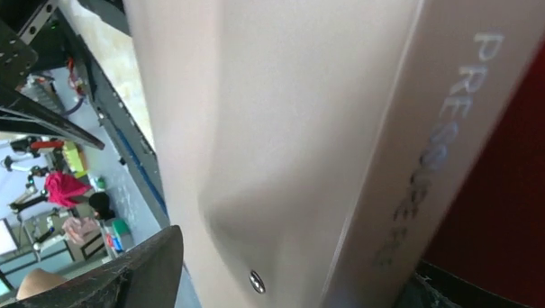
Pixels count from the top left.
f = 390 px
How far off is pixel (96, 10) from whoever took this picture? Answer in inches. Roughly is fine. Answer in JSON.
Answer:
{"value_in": 11}
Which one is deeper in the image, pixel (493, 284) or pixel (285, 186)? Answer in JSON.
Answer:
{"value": "pixel (493, 284)"}
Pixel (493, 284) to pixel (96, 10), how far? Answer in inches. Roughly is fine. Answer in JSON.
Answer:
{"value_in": 11}
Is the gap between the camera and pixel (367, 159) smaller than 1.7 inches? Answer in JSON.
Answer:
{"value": false}
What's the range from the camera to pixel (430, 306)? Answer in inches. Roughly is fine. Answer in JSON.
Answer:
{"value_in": 3}
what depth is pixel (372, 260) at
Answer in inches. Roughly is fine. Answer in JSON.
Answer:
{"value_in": 3}
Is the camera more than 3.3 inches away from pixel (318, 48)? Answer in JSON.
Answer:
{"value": false}
